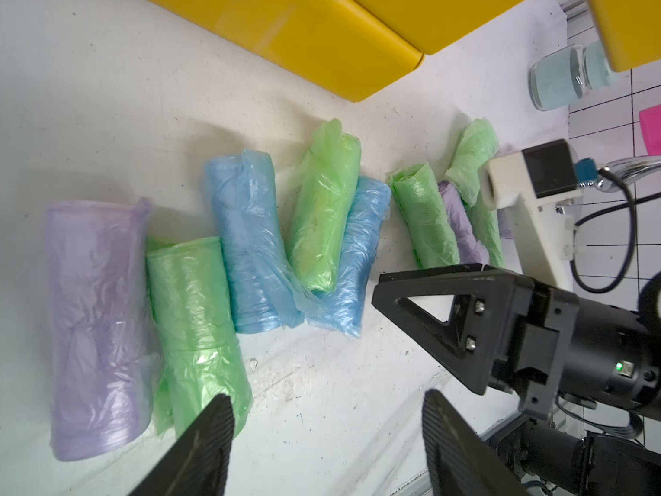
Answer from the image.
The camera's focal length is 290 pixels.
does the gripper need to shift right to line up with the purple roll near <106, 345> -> No.
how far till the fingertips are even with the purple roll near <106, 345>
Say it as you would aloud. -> Thirty-one millimetres.
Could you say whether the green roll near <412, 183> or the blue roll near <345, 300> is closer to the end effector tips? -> The blue roll.
